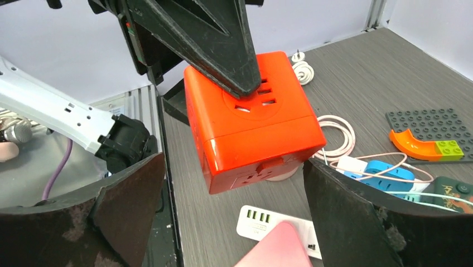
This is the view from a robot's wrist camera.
Comparing the power button at <462, 187> with the pink socket block at <278, 251>, the object farther away from the gripper's fingertips is the power button.
Vertical direction in the photo, the red adapter at <256, 132> to the pink socket block at <278, 251>: down.
Pushing the red adapter at <256, 132> to the white power strip at <258, 219> moves it, in depth from the camera, farther
To reach the power button at <462, 187>, the white power strip at <258, 219> would have to move horizontally in the image, toward the right.
Horizontal move in the image needed to bring the power button at <462, 187> to the red adapter at <256, 132>: left.
